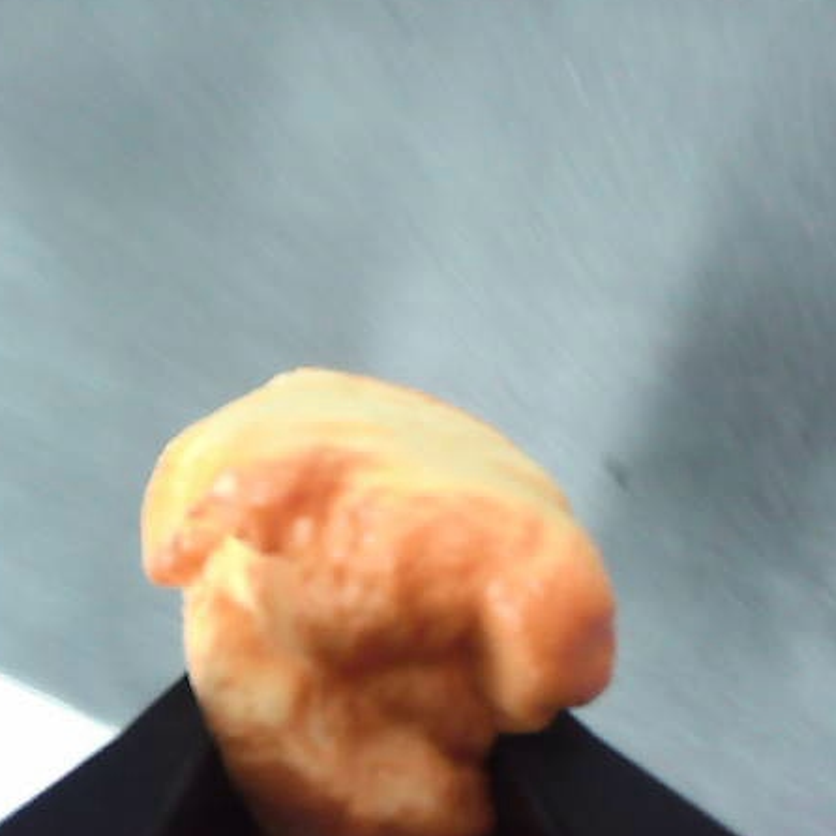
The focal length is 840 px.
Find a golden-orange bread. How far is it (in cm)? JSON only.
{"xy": [398, 597], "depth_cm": 7.7}
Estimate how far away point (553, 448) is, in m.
0.27
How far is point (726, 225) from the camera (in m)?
0.25
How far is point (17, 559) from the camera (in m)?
0.33
